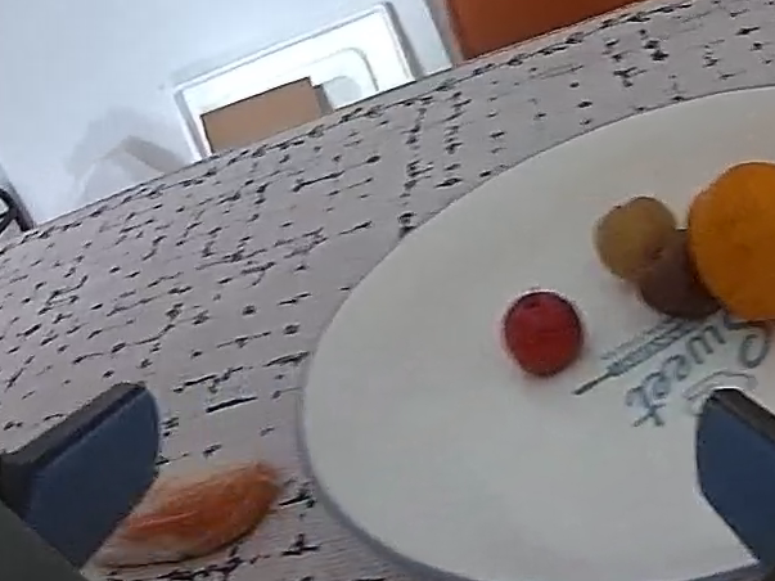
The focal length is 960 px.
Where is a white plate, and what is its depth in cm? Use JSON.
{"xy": [491, 477], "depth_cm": 24.6}
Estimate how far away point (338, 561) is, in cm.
24.6
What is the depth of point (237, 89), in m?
1.881
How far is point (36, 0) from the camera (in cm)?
184.5
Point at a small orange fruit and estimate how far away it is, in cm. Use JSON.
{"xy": [762, 239], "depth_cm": 24.1}
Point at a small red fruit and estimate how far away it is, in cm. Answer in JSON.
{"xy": [540, 332], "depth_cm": 27.4}
